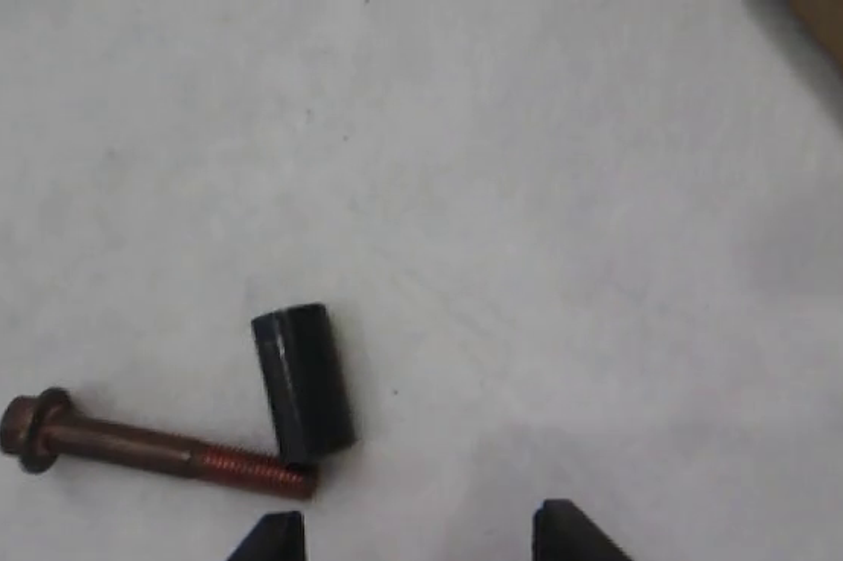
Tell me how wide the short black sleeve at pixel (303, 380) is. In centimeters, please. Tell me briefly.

The short black sleeve at pixel (303, 380) is roughly 1.7cm across.

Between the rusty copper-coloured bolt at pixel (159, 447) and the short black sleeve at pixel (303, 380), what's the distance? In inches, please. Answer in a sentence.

The distance separating the rusty copper-coloured bolt at pixel (159, 447) and the short black sleeve at pixel (303, 380) is roughly 1.5in.

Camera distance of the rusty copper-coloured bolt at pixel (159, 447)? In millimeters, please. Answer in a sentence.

The distance between the lens and the rusty copper-coloured bolt at pixel (159, 447) is 173mm.

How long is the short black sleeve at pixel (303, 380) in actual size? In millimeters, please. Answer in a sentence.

In the real world, the longest dimension of the short black sleeve at pixel (303, 380) is about 34mm.

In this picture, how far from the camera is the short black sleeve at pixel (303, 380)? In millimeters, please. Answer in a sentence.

Along the camera's viewing axis, the short black sleeve at pixel (303, 380) is 163mm out.

